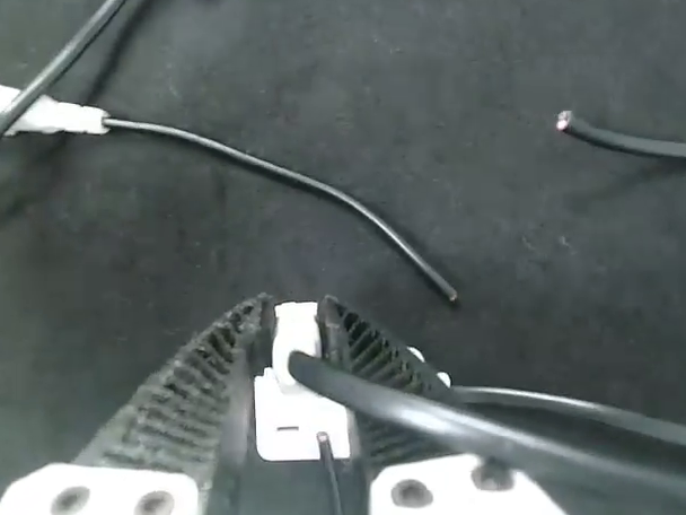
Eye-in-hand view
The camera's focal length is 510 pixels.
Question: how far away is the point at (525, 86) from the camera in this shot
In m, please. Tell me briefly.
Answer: The point at (525, 86) sits 0.162m from the camera.

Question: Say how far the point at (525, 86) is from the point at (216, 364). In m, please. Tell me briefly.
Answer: The point at (216, 364) lies at a distance from the point at (525, 86) of about 0.126m.

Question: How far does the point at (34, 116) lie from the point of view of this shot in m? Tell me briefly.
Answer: The camera sees the point at (34, 116) at a depth of 0.160m.

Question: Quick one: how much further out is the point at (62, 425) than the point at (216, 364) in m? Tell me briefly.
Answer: Relative to the point at (216, 364), the point at (62, 425) is further back by 0.064m.

